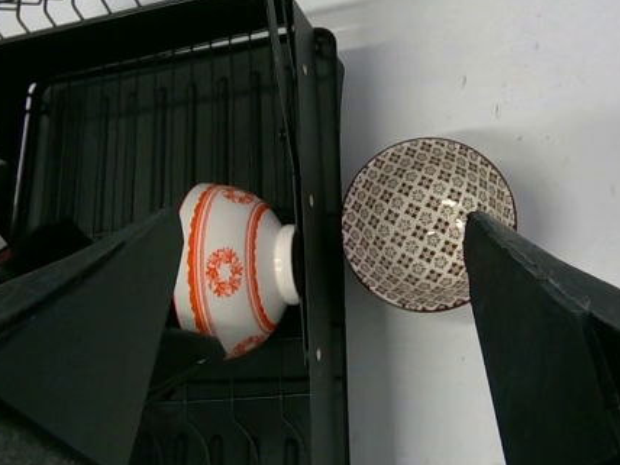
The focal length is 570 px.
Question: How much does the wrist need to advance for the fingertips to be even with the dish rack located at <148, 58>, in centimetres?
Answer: 30.7 centimetres more.

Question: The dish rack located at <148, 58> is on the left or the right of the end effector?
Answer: Easy: left.

